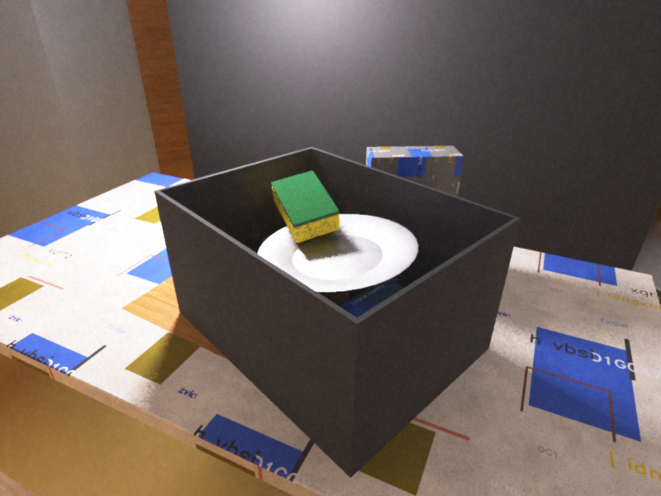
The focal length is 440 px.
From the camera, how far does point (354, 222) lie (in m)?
0.687

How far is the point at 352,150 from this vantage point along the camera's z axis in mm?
1197

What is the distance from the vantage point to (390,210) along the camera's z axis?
2.339 ft

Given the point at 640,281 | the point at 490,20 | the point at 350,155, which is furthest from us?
the point at 350,155

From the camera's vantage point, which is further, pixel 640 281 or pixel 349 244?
pixel 640 281

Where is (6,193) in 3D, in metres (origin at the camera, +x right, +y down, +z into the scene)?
(-1.549, -0.259, 2.115)

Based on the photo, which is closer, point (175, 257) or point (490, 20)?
point (175, 257)

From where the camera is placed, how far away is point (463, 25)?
0.949 metres

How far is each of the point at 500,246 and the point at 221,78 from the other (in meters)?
1.017

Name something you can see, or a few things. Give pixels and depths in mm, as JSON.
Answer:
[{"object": "sponge", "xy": [306, 206], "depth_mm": 652}, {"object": "plate", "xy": [344, 254], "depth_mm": 618}]

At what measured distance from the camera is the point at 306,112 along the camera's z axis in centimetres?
120.4

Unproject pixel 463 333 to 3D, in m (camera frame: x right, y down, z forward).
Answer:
(0.171, 0.110, 0.570)

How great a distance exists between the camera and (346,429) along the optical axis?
0.460m

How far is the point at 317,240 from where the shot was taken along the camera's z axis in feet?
2.168

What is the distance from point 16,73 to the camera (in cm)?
168.7

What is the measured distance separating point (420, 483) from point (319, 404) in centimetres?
14.2

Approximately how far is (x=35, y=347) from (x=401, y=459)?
1.832 feet

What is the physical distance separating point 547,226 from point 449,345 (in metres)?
0.658
